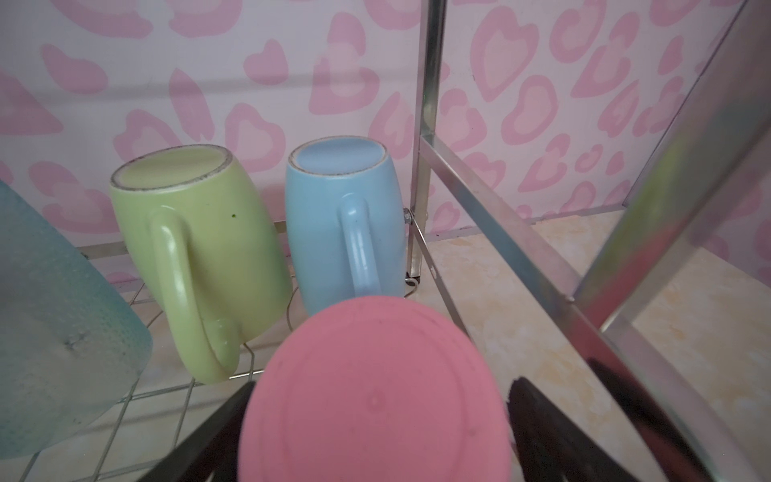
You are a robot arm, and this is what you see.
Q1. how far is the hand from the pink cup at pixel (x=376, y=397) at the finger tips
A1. 3.9 cm

